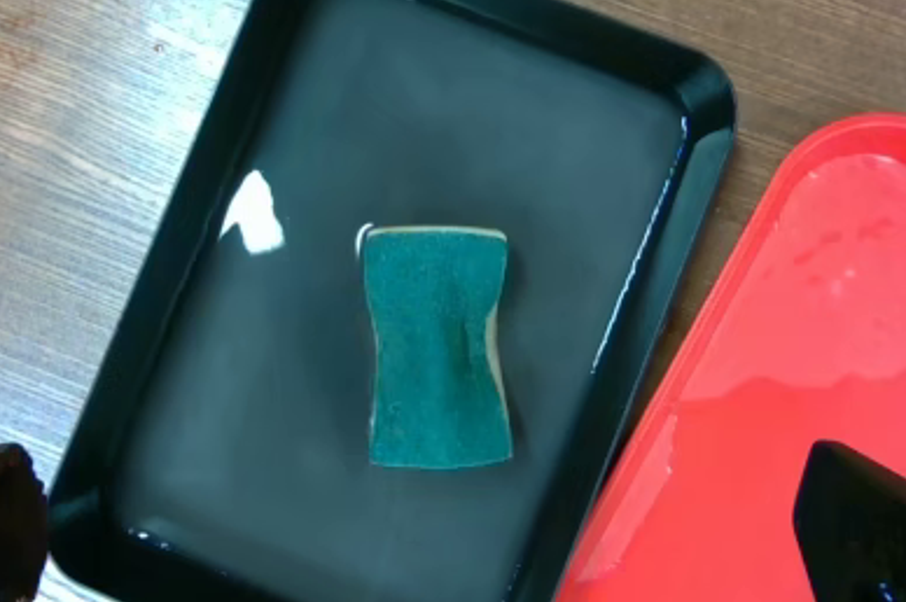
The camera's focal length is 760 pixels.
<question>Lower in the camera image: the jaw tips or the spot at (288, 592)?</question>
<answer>The spot at (288, 592)</answer>
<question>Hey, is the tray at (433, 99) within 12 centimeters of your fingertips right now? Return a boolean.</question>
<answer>False</answer>
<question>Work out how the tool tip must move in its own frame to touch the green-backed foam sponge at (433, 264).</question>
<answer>0.5 centimeters right, 7.0 centimeters down and 17.7 centimeters forward</answer>
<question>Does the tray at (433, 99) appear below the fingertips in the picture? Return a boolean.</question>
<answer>False</answer>
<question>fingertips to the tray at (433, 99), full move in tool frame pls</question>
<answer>0.5 centimeters right, 2.5 centimeters down and 23.9 centimeters forward</answer>
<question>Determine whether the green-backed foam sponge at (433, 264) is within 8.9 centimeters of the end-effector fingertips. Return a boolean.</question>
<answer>False</answer>
